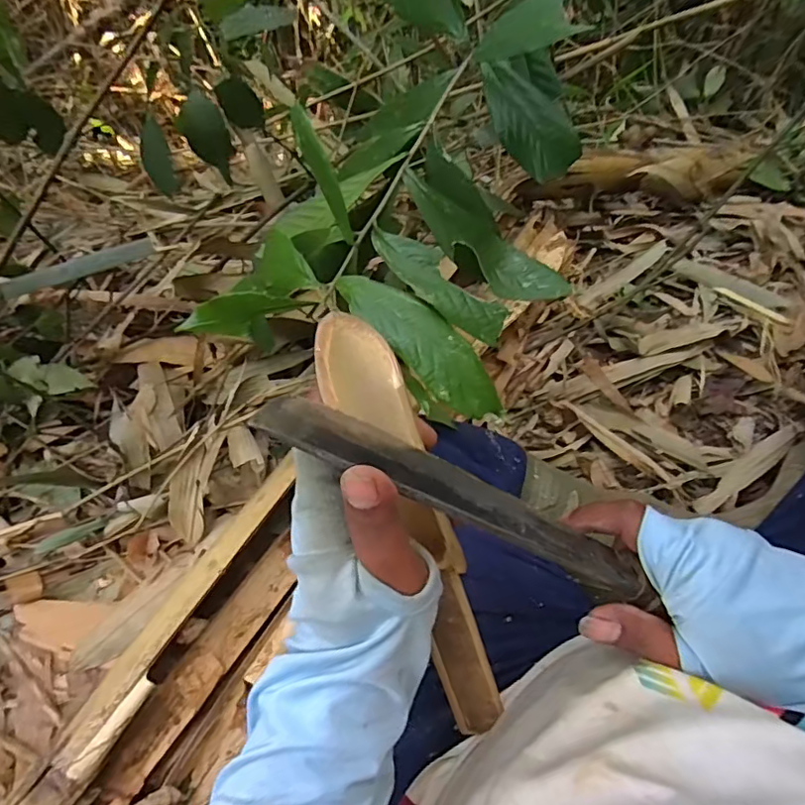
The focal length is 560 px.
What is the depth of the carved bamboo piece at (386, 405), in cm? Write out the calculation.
Edge pixels: (330, 313), (498, 716)
Physical size ~ 24.5 cm
Size in the image = sqrt((498 - 330)**2 + (716 - 313)**2) = 437 px
Distance from the camera = focal length * physical size / size in the image = 560 * 24.5 / 437 = 31.4 cm
